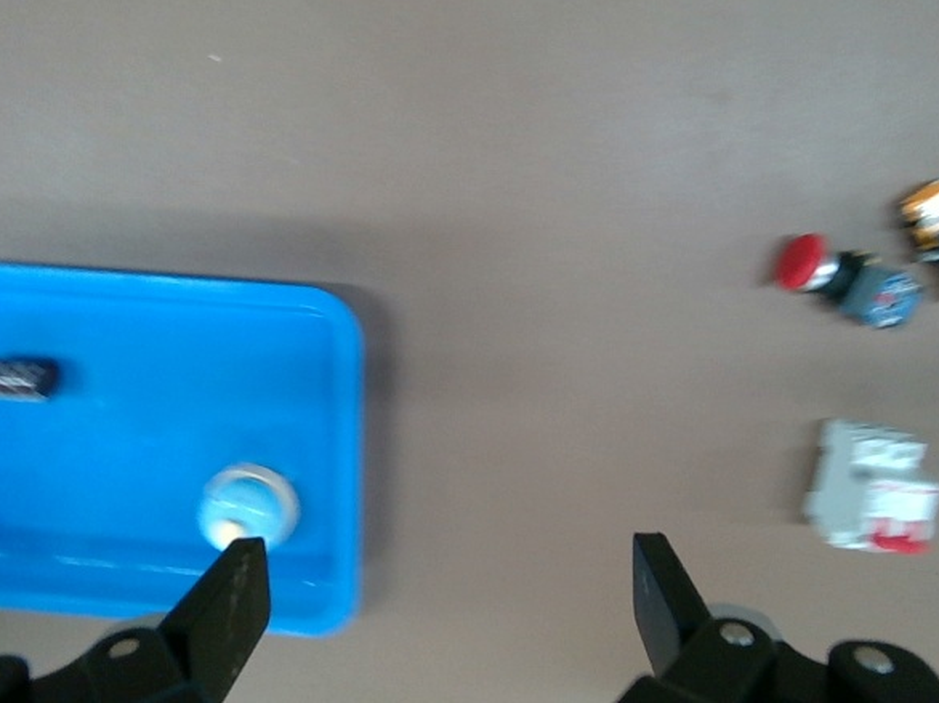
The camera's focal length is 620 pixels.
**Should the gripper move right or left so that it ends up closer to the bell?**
left

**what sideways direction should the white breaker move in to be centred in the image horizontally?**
left

